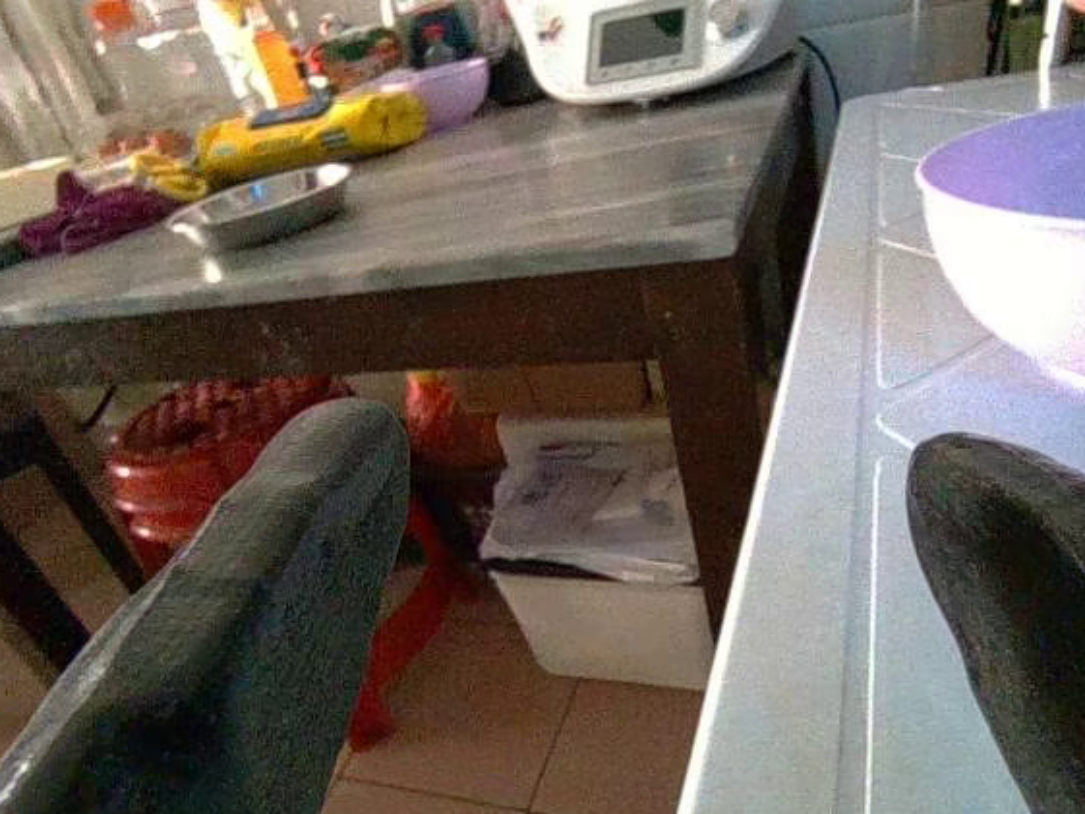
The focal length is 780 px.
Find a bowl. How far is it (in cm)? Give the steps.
Position in the image: (252, 227)
Edges: (182, 235), (345, 185)
Size in the image = √((345 - 182)² + (235 - 185)²) = 170 px
Actual size ≈ 13.3 cm
Depth = focal length · actual size / size in the image = 780 · 13.3 / 170 = 61.0 cm
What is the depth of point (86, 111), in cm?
126.1
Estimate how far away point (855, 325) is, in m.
0.288
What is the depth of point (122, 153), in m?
1.094
